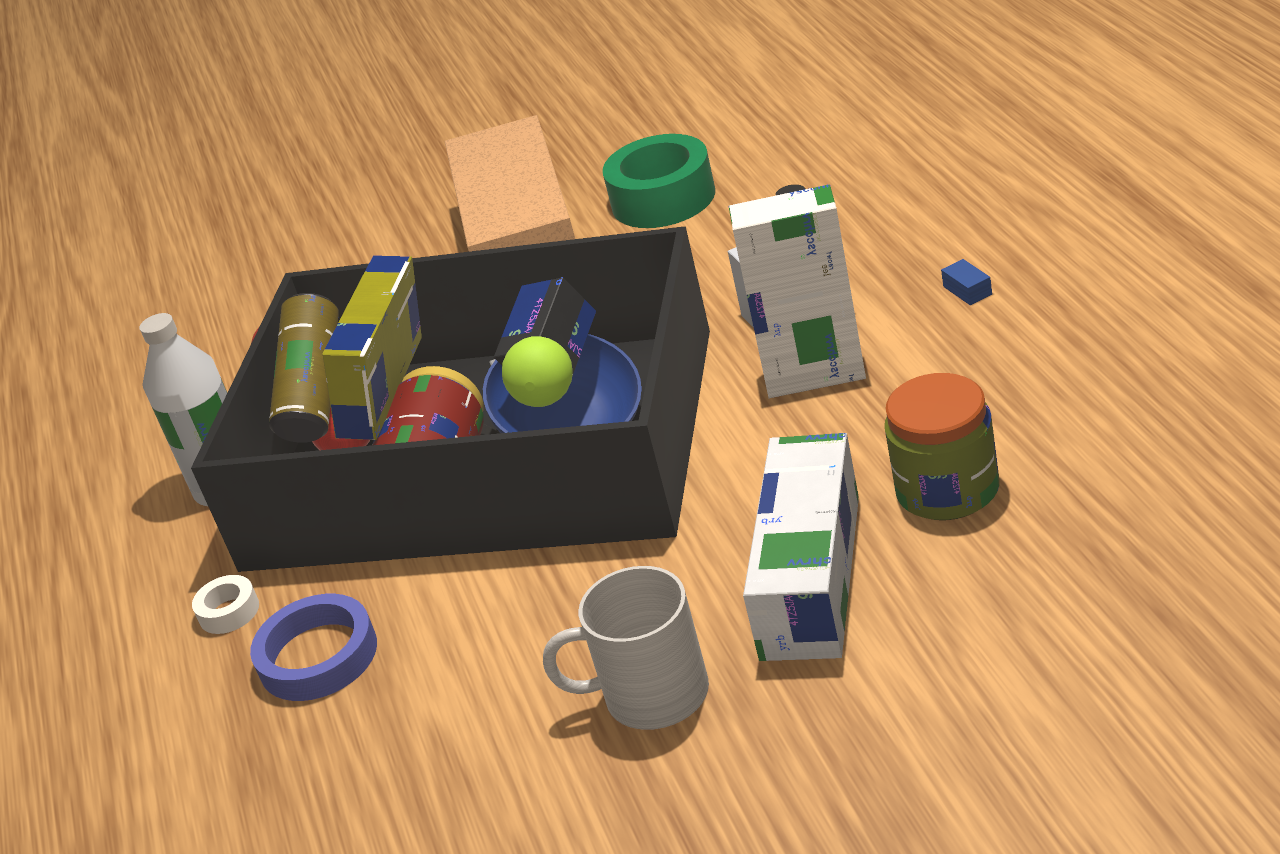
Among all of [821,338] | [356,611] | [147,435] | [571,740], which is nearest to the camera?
[571,740]

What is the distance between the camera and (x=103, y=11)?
284.0 cm

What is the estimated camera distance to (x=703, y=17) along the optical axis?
7.806 ft

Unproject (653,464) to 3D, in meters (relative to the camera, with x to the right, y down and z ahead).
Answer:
(0.011, 0.031, 1.540)

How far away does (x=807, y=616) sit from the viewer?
4.626 feet

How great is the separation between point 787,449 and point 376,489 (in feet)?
1.148

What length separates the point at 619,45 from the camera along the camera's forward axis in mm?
2367

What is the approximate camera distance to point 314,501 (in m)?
1.612

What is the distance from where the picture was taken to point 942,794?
1307 millimetres

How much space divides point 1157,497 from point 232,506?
0.774 m

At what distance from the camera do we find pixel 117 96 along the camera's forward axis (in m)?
2.574

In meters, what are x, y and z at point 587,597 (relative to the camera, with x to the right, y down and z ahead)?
(-0.039, 0.127, 1.409)

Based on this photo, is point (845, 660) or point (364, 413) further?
point (364, 413)

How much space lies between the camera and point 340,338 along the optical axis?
1610mm

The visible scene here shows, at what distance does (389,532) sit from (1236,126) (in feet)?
3.132

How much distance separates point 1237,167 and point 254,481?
994 mm

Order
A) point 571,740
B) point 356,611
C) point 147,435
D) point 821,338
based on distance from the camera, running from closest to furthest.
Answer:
point 571,740
point 356,611
point 821,338
point 147,435

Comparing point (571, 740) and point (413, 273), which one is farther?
point (413, 273)

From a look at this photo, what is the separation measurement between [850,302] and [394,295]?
40.3 centimetres

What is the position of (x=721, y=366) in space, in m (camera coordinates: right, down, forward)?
(0.076, -0.057, 1.769)

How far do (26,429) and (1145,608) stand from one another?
3.771ft

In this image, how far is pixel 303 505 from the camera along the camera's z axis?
161.6cm
